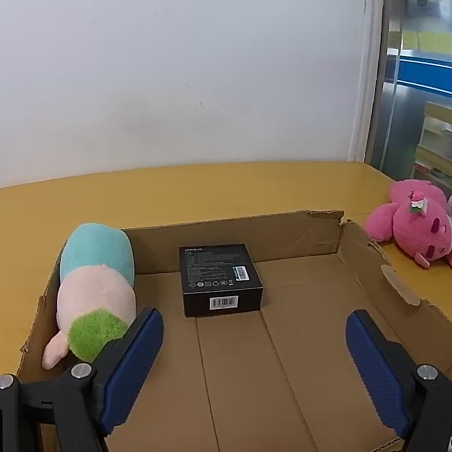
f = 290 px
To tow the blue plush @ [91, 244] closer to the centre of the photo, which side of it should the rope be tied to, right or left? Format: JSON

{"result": "right"}

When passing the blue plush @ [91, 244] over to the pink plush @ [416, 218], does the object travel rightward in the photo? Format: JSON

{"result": "yes"}

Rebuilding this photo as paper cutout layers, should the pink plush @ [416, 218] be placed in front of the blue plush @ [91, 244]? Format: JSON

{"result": "no"}

